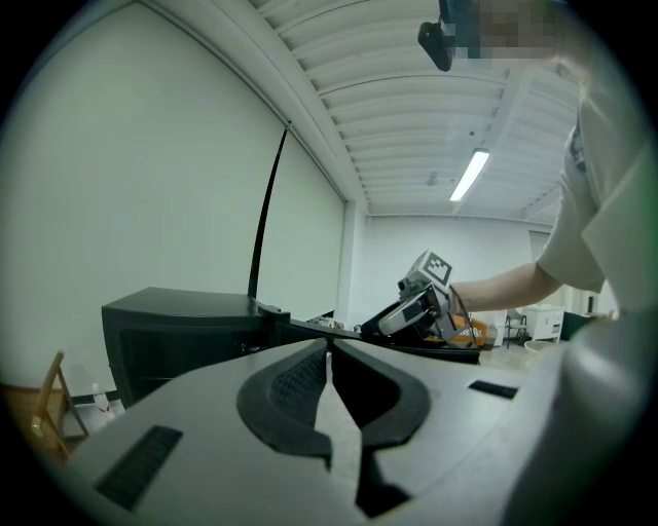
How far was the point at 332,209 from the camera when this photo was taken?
2.346m

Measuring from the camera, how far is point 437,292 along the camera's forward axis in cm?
22.4

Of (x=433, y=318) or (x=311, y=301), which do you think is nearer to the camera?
(x=433, y=318)

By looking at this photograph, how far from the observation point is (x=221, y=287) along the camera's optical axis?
34.05 inches

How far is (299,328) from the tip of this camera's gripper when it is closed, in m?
0.239

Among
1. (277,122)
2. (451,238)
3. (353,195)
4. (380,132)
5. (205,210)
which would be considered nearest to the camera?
(205,210)

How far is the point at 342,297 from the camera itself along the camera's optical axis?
8.752 ft

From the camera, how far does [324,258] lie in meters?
2.170

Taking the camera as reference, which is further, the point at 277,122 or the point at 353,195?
the point at 353,195

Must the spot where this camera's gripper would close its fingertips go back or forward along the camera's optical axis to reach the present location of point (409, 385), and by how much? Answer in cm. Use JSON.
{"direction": "back", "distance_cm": 6.1}

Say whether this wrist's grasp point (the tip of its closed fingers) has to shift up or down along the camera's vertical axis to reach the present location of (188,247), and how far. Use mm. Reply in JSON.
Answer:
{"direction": "up", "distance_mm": 141}

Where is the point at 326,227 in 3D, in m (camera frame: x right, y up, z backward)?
(-0.026, 0.514, -2.185)

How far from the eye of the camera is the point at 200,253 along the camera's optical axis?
73.3 cm

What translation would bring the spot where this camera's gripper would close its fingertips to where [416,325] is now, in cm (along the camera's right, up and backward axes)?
(15.2, -5.9, -13.7)

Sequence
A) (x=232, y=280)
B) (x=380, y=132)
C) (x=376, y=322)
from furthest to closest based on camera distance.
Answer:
(x=380, y=132) → (x=232, y=280) → (x=376, y=322)

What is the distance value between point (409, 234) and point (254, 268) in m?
3.381

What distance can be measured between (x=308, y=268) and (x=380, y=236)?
7.869ft

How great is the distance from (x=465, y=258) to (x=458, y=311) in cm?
384.0

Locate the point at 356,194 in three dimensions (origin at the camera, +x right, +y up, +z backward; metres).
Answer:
(0.517, 1.272, -2.703)

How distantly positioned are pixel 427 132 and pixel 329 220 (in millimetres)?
1761

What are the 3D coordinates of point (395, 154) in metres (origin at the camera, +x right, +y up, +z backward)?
(0.963, 1.566, -1.860)

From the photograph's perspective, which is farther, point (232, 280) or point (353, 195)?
point (353, 195)

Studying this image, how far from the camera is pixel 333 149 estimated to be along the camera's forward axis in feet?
5.615

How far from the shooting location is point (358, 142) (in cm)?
174.7

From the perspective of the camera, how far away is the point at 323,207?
6.768 ft

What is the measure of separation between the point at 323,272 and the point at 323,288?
0.222 m

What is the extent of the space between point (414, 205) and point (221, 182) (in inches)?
146.68
